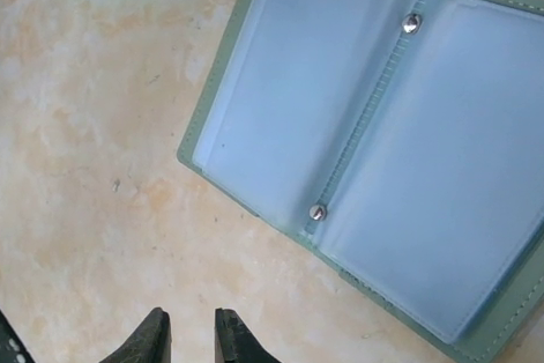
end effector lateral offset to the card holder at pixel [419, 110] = Right by 77 mm
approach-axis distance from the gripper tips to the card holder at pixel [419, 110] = 65 mm
